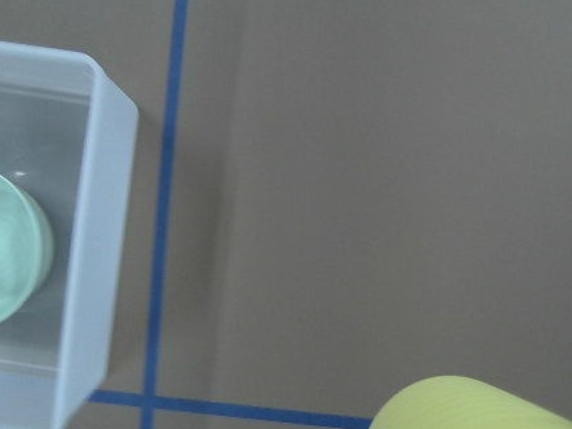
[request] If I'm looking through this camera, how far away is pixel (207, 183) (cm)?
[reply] Roughly 48.3 cm.
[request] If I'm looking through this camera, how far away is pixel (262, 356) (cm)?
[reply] Roughly 47.9 cm.
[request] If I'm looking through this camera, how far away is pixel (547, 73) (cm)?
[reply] Roughly 46.4 cm.
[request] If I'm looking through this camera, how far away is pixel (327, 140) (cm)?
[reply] Roughly 47.6 cm.
